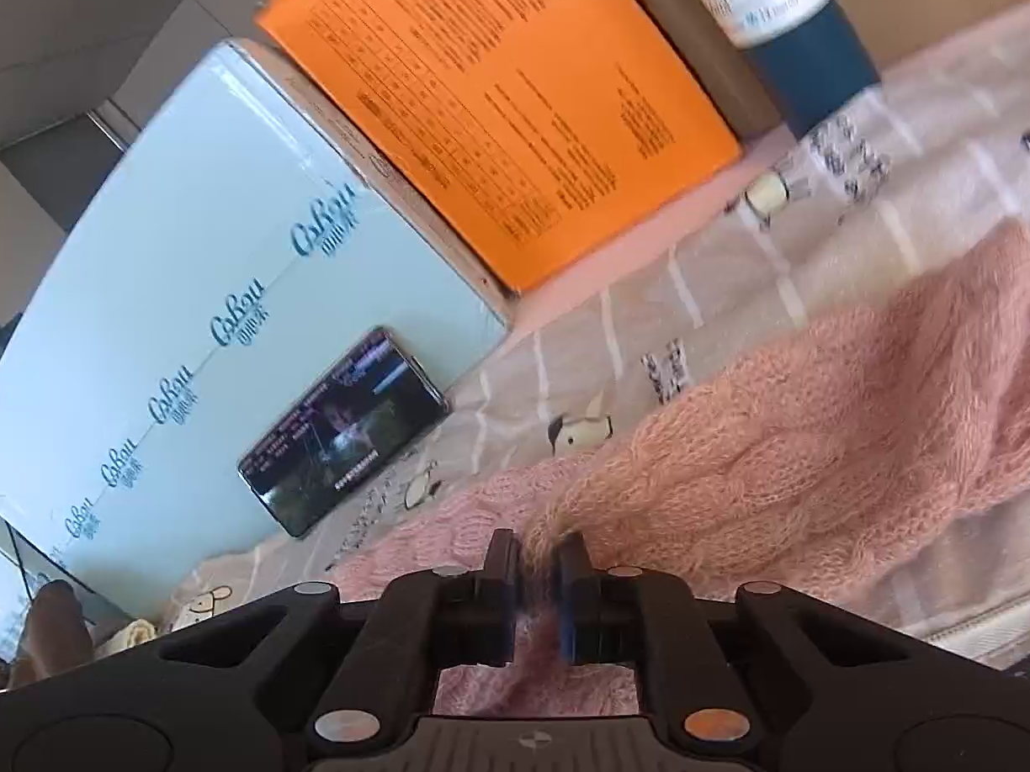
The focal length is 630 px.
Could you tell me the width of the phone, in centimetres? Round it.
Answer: 7 cm
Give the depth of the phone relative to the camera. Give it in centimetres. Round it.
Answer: It's 40 cm away.
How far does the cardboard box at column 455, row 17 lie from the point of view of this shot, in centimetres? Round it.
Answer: It's about 33 cm away.
